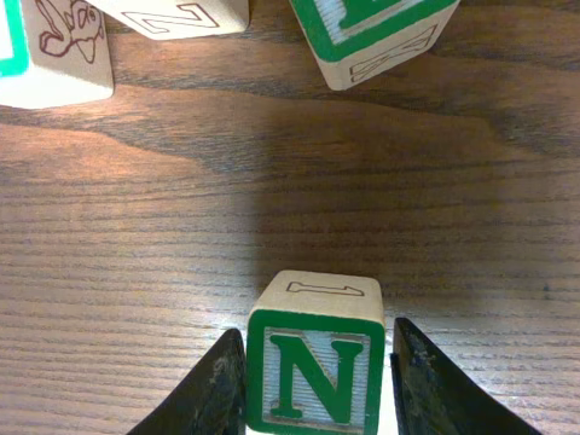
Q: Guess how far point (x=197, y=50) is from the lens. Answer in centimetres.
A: 11.0 centimeters.
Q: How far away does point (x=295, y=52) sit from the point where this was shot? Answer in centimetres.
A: 10.6 centimeters.
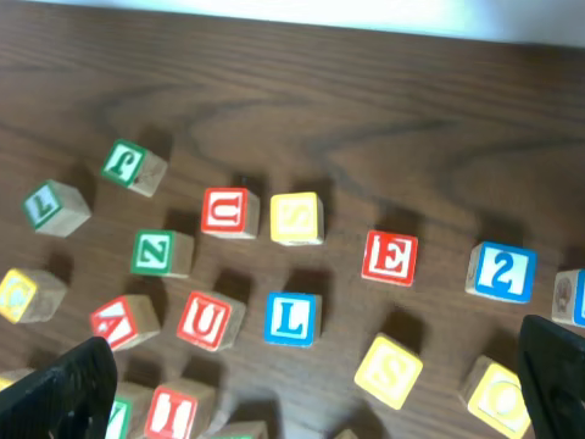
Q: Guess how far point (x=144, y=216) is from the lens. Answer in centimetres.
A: 31.4 centimeters.
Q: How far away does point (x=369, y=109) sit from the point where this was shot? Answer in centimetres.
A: 28.9 centimeters.
